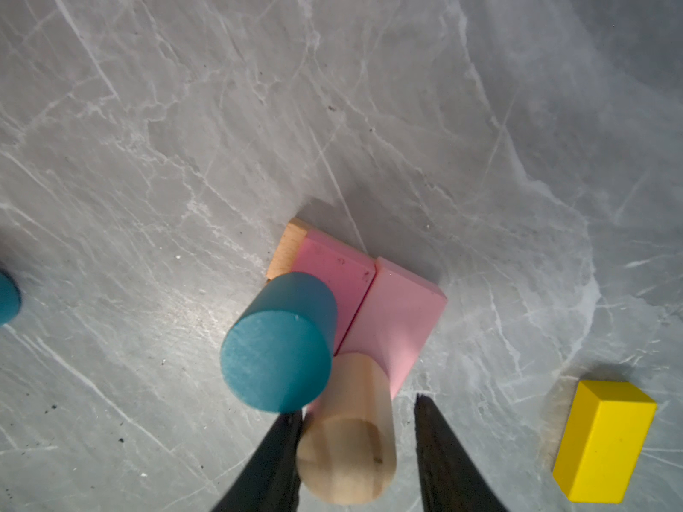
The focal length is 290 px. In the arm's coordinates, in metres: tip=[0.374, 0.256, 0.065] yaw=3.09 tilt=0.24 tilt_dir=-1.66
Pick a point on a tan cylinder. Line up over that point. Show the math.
Tan cylinder: pixel (348, 442)
Spot straight below the gripper: (357, 412)
Gap right in the image ≈ -0.003 m
Gap up in the image ≈ 0.002 m
Image right, in the arm's axes = (cos(yaw), sin(yaw)) = (cos(3.09), sin(3.09)) = (-0.999, 0.052)
Image up, in the arm's axes = (-sin(yaw), cos(yaw)) = (-0.052, -0.999)
Move = gap right × image right + gap up × image up = -0.003 × (-0.999, 0.052) + 0.002 × (-0.052, -0.999) = (0.003, -0.002) m
Goal = tip + move = (0.374, 0.256) + (0.003, -0.002) = (0.377, 0.254) m
Distance to move = √(0.003² + (-0.002)²) = 0.004 m
Lined up before moving (within 0.02 m)? 0.004 < 0.02, so yes
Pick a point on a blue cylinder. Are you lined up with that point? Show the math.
Blue cylinder: pixel (278, 346)
Spot straight below the gripper: (357, 412)
Gap right in the image ≈ -0.022 m
Gap up in the image ≈ 0.029 m
Image right, in the arm's axes = (cos(yaw), sin(yaw)) = (cos(3.09), sin(3.09)) = (-0.999, 0.052)
Image up, in the arm's axes = (-sin(yaw), cos(yaw)) = (-0.052, -0.999)
Move = gap right × image right + gap up × image up = -0.022 × (-0.999, 0.052) + 0.029 × (-0.052, -0.999) = (0.020, -0.030) m
Goal = tip + move = (0.374, 0.256) + (0.020, -0.030) = (0.394, 0.226) m
Distance to move = √(0.020² + (-0.030)²) = 0.036 m
Lined up (within 0.02 m)? 0.036 ≥ 0.02, so no
